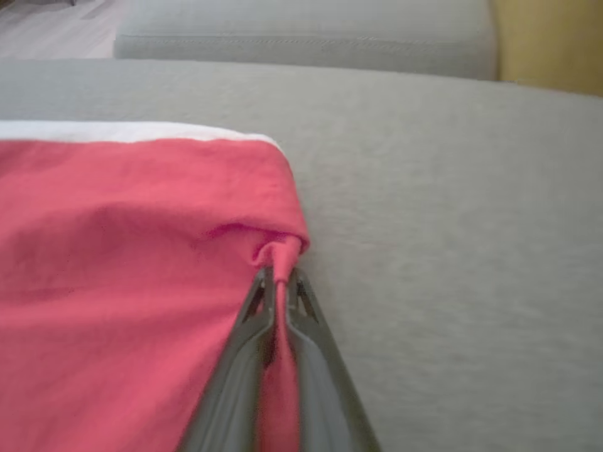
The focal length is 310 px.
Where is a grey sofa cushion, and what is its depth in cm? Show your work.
Location: (428, 36)
Edges: (116, 39), (494, 39)
Apparent span = 494 − 116 = 378 px
Real span ≈ 46.4 cm
Distance = focal length × real span ÷ apparent span = 310 × 46.4 ÷ 378 = 38.1 cm
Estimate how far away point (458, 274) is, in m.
0.146
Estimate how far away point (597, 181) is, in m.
0.184
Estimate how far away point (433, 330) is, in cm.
13.2
